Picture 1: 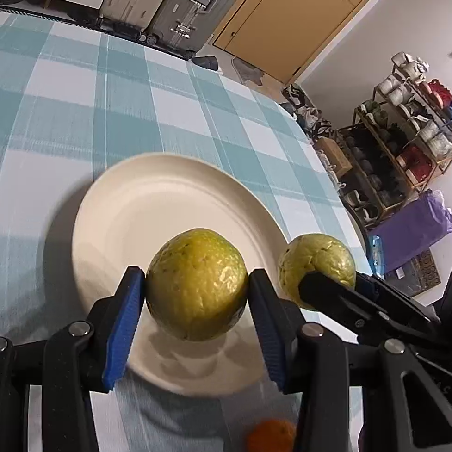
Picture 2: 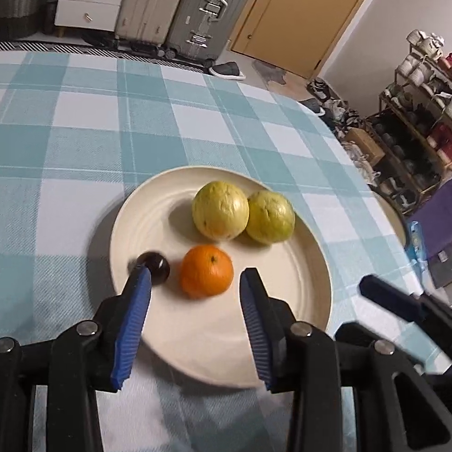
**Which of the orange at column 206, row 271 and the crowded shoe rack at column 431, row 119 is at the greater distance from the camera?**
crowded shoe rack

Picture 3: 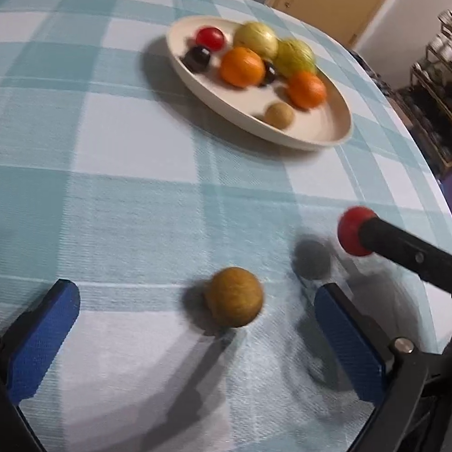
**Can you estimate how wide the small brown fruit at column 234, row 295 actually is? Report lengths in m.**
0.033

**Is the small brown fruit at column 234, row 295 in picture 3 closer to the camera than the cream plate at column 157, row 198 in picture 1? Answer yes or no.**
Yes.

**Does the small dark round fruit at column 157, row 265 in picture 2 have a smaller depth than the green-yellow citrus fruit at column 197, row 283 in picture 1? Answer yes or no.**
No.

